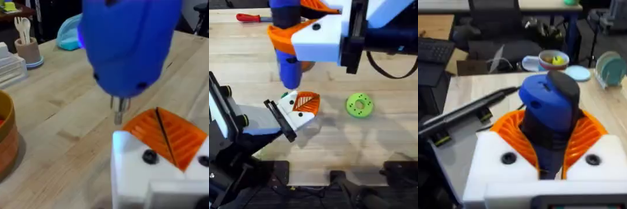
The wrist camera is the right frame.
Q: Range to the point at (495, 88)? Measure in centimetres. Use a full sentence.
A: Along the camera's viewing axis, the point at (495, 88) is 85 centimeters out.
Q: How much distance separates the camera from the point at (506, 27)? Measure in centimetres. Use a full sentence.
A: The point at (506, 27) is at a depth of 219 centimeters.
Q: Seen from the camera, which is farther off, the point at (623, 65) or the point at (529, 26)? Use a full sentence.
A: Of the pair the point at (623, 65) and the point at (529, 26), the one farther out is the point at (529, 26).
